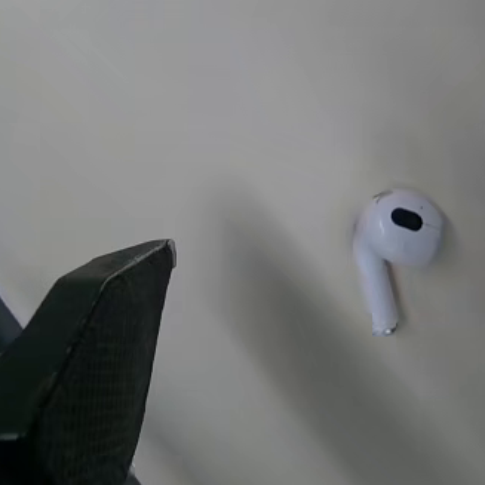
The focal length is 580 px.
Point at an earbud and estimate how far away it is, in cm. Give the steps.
Location: (392, 241)
Edges: (364, 298), (420, 194)
Span in pixels = √((420 - 364)² + (298 - 194)²) = 118 px
Real span ≈ 2.6 cm
Depth = focal length · real span / span in pixels = 580 · 2.6 / 118 = 12.8 cm
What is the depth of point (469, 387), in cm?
12.8
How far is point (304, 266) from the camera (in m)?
0.13
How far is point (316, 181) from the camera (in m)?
0.12
